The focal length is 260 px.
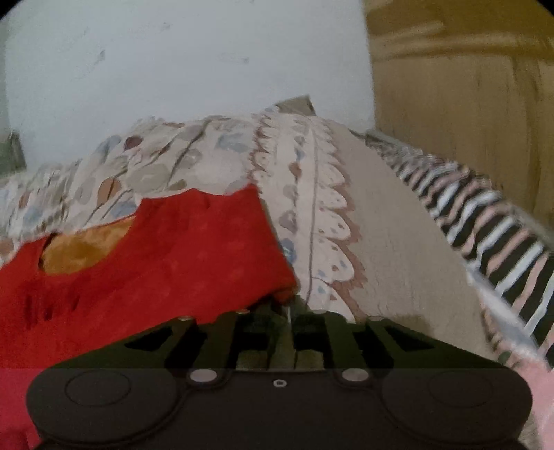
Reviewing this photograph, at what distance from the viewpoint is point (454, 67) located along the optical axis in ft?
1.559

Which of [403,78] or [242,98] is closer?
[403,78]

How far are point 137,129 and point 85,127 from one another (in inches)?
41.71

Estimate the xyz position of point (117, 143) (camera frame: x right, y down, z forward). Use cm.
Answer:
(-34.5, -20.4, 44.5)

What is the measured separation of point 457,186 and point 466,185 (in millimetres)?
15

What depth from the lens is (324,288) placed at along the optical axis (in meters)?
0.179

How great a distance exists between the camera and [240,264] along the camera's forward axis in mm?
163

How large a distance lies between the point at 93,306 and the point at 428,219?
352 mm

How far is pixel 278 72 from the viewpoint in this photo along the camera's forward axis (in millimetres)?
1039

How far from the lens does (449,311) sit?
0.513 ft

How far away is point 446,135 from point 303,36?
817 millimetres

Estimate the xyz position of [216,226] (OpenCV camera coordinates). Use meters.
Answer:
(-0.052, -0.011, 0.211)

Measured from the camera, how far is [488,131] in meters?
0.439

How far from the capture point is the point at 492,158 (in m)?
0.455

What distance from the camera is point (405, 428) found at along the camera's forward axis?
0.114 ft

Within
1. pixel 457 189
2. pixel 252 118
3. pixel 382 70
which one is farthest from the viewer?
pixel 382 70

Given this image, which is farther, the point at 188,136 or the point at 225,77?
the point at 225,77
